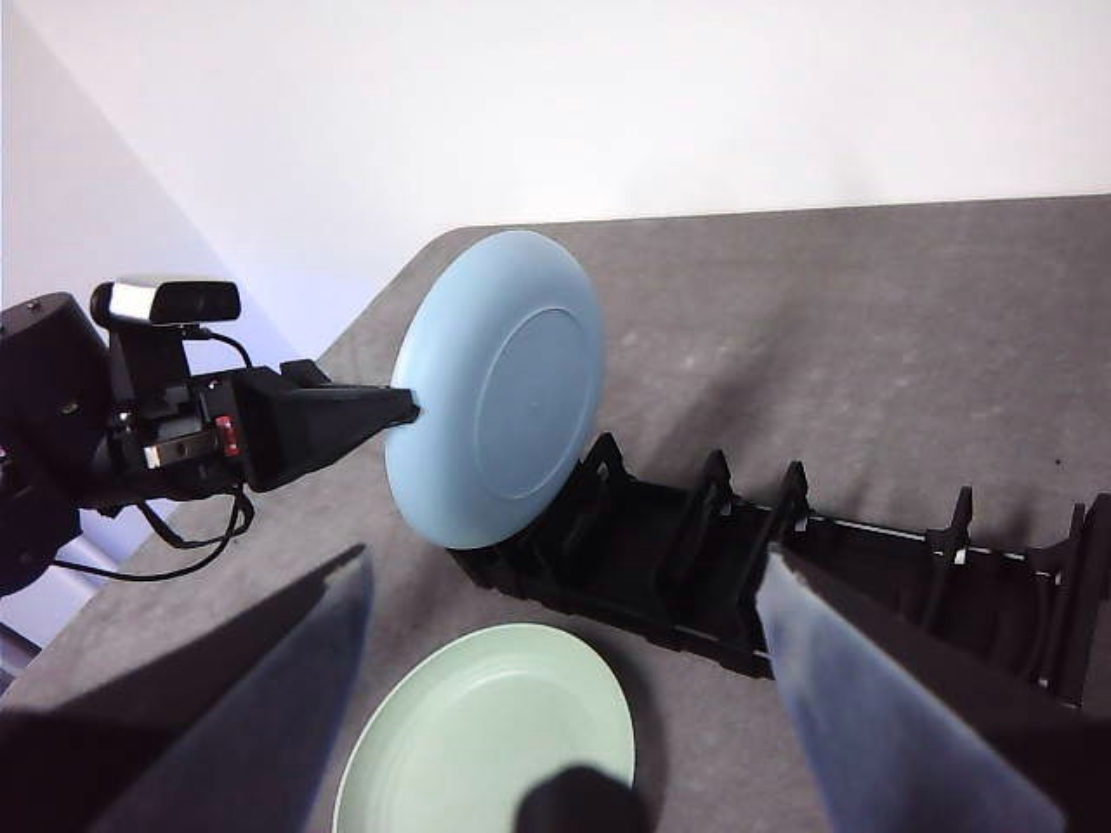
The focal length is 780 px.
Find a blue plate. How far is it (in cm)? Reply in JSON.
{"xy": [506, 384], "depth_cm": 43.3}
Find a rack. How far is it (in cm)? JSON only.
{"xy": [695, 556], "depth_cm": 52.7}
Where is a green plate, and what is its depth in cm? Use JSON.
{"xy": [488, 738], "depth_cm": 51.5}
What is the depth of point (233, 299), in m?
0.397
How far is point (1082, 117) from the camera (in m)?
0.621
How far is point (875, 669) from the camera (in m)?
0.094
